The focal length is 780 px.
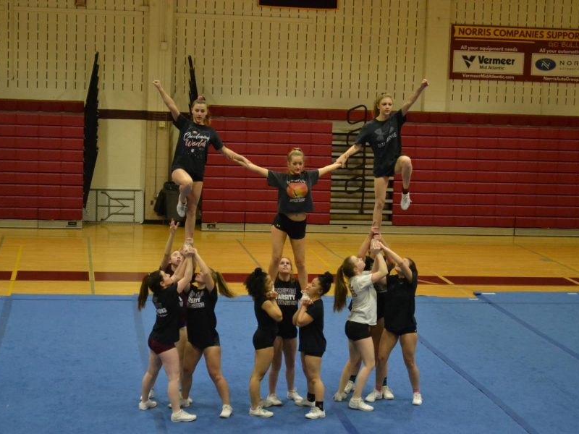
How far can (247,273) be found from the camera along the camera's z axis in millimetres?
13635

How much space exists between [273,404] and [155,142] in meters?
12.6

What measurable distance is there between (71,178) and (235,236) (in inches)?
162

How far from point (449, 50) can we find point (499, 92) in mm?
1697

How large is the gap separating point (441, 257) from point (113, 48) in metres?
9.33

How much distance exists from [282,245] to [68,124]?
1113 cm

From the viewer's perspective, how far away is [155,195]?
1966 centimetres

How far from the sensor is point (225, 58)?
19283mm

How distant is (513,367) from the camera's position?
908cm

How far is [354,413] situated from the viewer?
25.2 feet

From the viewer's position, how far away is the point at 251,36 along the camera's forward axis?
19289 millimetres

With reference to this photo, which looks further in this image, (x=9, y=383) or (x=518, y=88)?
(x=518, y=88)

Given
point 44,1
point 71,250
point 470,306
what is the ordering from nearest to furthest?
point 470,306 < point 71,250 < point 44,1

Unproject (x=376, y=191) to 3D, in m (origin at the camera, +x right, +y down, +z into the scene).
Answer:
(0.96, -0.28, 8.60)

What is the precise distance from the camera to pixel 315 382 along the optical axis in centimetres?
749

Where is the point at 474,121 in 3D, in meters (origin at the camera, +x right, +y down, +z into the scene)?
(4.56, -2.35, 19.39)

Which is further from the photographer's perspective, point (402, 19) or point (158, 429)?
point (402, 19)

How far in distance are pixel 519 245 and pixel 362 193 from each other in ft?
12.6

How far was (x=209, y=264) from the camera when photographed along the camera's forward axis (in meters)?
14.2

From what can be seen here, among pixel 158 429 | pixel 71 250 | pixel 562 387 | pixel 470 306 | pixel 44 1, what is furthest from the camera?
pixel 44 1

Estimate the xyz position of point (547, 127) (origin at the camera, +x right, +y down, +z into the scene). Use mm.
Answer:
(6379, -2210, 19450)

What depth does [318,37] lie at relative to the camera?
763 inches

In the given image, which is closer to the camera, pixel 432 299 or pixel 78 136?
pixel 432 299
